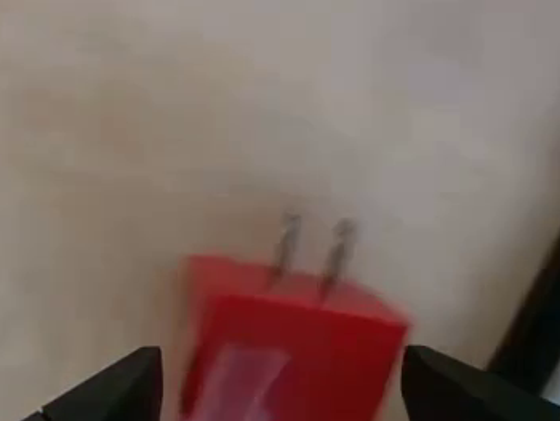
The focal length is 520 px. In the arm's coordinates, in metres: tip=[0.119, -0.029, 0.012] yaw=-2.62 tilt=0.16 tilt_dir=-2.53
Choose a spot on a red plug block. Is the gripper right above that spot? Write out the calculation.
Red plug block: pixel (301, 338)
Going straight down, the gripper lands at: (280, 366)
Offset right in the image ≈ 0.004 m
Offset up in the image ≈ 0.008 m
Image right, in the arm's axes = (cos(yaw), sin(yaw)) = (cos(-2.62), sin(-2.62)) = (-0.867, -0.498)
Image up, in the arm's axes = (-sin(yaw), cos(yaw)) = (0.498, -0.867)
Move = offset right · image right + offset up · image up = 0.004 · (-0.867, -0.498) + 0.008 · (0.498, -0.867) = (0.001, -0.009) m
Goal = tip + move = (0.119, -0.029) + (0.001, -0.009) = (0.120, -0.038) m
Length of the move = √(0.001² + (-0.009)²) = 0.009 m
Lined up (within 0.02 m)? 0.009 < 0.02, so yes
